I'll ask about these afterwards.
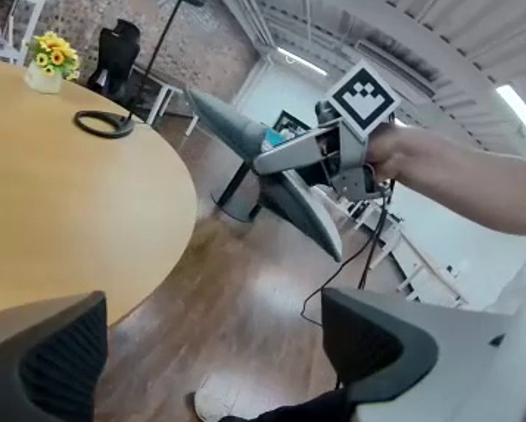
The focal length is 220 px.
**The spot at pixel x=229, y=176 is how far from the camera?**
Close to 322 centimetres.

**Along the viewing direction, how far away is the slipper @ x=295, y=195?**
Close to 28 centimetres.

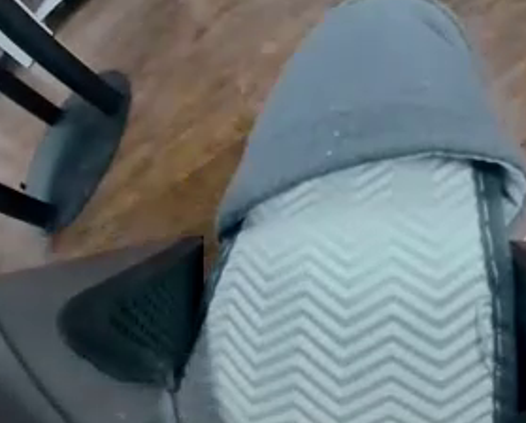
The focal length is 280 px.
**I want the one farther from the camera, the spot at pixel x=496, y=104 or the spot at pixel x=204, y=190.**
The spot at pixel x=204, y=190 is further away.

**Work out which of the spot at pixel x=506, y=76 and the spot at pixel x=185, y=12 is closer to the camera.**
The spot at pixel x=506, y=76 is nearer.

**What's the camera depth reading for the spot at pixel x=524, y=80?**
I'd estimate 33 centimetres.

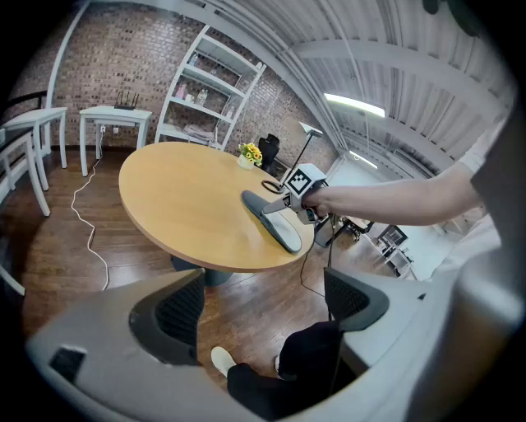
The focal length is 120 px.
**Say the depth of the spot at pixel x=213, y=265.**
Its depth is about 25 centimetres.

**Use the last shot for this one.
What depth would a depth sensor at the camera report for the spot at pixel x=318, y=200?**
The spot at pixel x=318, y=200 sits about 30 centimetres away.

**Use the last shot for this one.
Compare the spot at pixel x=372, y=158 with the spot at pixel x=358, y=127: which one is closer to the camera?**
The nearer one is the spot at pixel x=358, y=127.

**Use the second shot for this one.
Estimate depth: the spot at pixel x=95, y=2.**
About 146 centimetres from the camera.

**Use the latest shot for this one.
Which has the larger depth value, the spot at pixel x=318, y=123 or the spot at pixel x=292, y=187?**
The farther one is the spot at pixel x=318, y=123.

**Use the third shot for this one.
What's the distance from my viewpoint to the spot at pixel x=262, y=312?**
The spot at pixel x=262, y=312 sits about 86 centimetres away.

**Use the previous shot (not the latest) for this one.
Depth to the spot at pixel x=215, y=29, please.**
The depth is 76 centimetres.

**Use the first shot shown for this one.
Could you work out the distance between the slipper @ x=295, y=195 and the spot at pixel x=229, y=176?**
Around 304 centimetres, point to point.

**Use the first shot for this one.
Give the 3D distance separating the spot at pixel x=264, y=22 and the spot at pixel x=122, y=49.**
About 362 centimetres.

